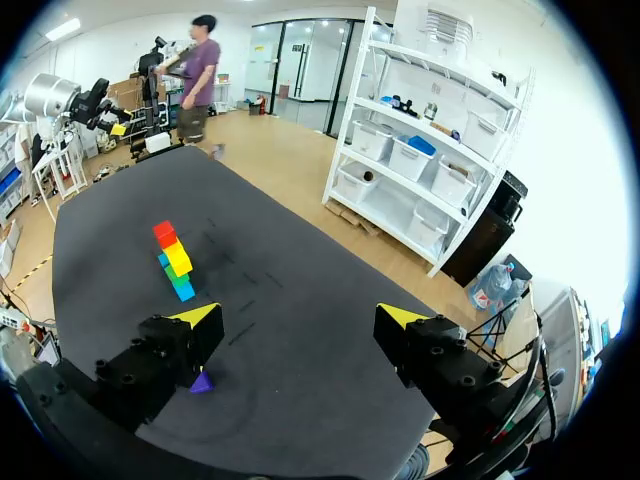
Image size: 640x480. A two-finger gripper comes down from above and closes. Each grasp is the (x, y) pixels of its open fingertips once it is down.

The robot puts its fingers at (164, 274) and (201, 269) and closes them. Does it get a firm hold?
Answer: Yes

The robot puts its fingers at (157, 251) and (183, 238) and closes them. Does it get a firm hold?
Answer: Yes

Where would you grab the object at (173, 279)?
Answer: [[152, 257], [192, 239]]

